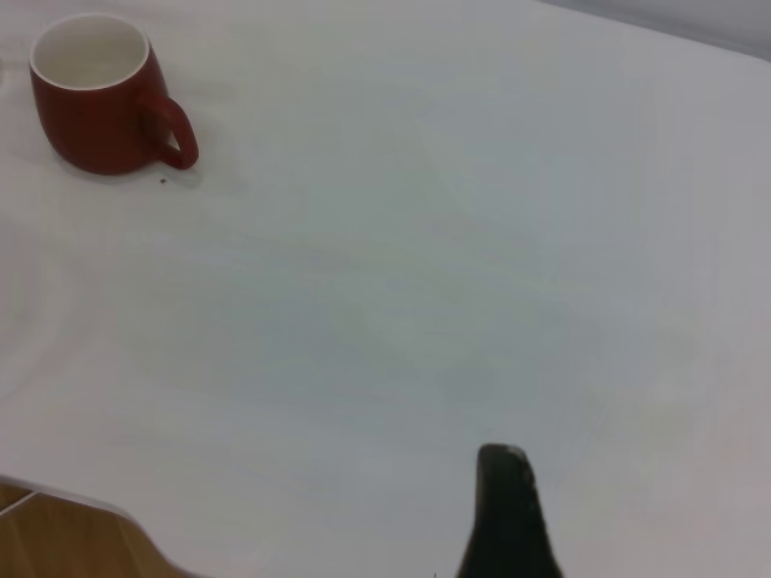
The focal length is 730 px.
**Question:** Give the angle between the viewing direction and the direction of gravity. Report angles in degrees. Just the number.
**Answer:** 32

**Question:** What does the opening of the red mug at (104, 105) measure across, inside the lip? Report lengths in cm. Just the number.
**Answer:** 7.8

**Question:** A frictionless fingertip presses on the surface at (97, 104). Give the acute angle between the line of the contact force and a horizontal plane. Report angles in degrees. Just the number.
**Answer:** 9

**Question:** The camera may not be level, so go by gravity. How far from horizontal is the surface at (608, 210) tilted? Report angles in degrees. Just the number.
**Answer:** 0

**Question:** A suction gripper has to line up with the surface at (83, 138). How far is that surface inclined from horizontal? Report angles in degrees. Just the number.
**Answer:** 88

